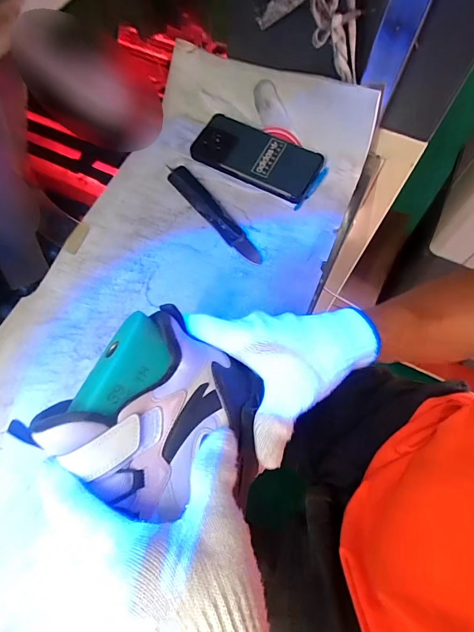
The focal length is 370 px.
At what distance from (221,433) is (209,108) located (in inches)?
18.47

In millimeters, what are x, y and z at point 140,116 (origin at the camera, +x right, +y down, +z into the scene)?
(-157, -320, 623)

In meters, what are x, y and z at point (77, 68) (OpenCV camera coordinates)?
(-0.226, -0.347, 0.545)

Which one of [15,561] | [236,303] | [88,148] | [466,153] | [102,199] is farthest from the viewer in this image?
[466,153]

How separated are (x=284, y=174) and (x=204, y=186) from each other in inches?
4.12

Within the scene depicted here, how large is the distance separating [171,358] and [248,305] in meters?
0.171

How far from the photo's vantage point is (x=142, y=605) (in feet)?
0.582

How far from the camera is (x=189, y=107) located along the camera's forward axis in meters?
0.544

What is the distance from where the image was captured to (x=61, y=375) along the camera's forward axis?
14.98 inches

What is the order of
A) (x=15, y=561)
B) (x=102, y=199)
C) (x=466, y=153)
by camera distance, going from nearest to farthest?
(x=15, y=561)
(x=102, y=199)
(x=466, y=153)

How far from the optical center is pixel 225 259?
45.8 cm

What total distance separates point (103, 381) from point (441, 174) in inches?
40.57

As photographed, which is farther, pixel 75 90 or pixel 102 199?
pixel 75 90

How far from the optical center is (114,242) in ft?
1.494

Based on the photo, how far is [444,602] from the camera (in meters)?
0.269

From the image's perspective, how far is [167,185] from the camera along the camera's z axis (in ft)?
1.622

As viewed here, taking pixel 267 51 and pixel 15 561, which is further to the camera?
pixel 267 51

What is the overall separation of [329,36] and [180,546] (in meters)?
0.480

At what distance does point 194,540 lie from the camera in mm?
203

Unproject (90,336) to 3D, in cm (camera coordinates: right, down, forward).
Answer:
(-16.0, 2.3, 40.1)

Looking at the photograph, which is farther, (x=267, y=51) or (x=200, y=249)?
(x=267, y=51)

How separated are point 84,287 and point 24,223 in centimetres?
8.7

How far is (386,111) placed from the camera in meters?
0.505
